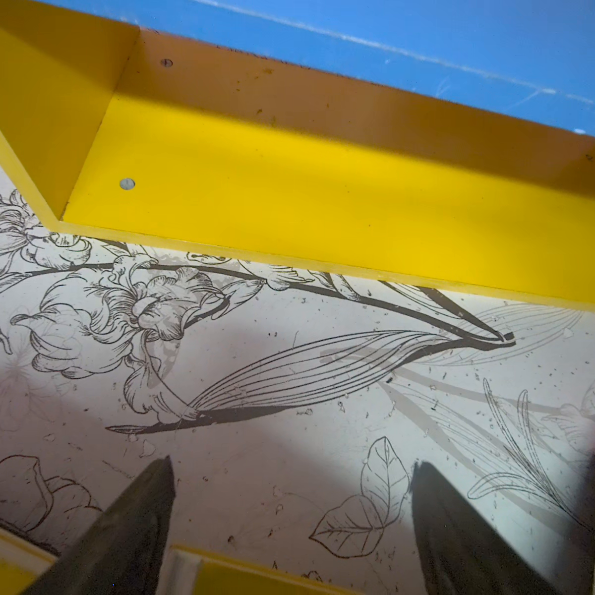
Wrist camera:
Getting the TCP in line with the blue board at (565, 65) takes 112 millimetres to the right and 103 millimetres up.
In the pointing direction, the distance still to close between the jaws and the blue board at (565, 65) is 95 millimetres.
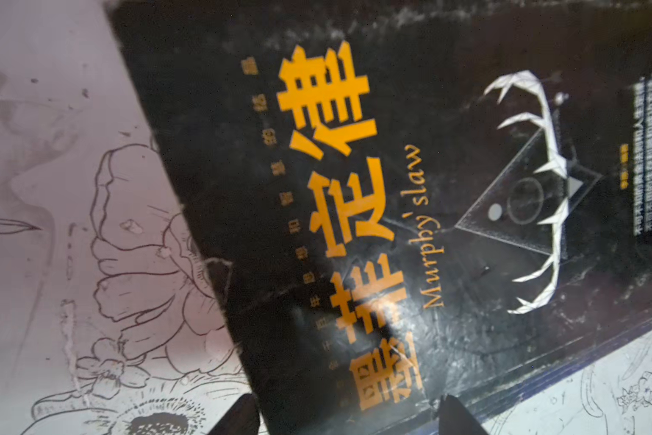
Getting the TCP in line with the dark book at (436, 170) takes 31 millimetres to the right and 66 millimetres up.
In the pointing direction, the distance still to close between the jaws and the dark book at (436, 170) is 36 millimetres.
